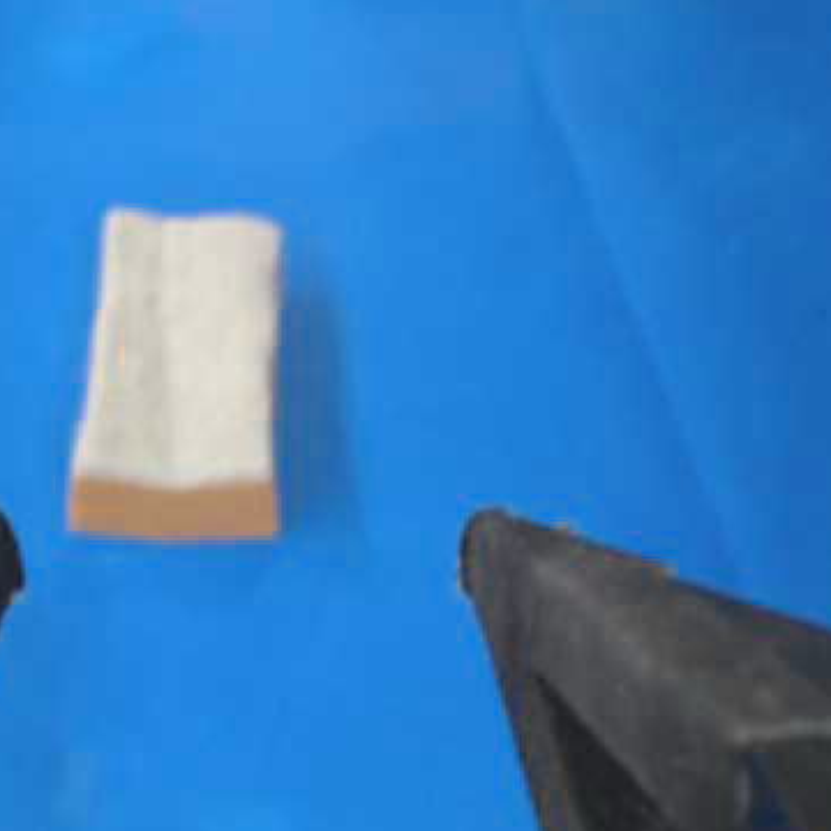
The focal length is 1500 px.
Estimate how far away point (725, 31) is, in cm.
58.0
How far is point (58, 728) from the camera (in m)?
0.391
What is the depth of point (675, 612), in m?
0.109
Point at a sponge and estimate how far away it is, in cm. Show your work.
Position in the image: (185, 372)
Edge pixels: (88, 372), (277, 379)
Span in the image = √((277 − 88)² + (379 − 372)²) = 189 px
Actual span ≈ 5.4 cm
Depth = focal length × actual span / span in the image = 1500 × 5.4 / 189 = 42.9 cm
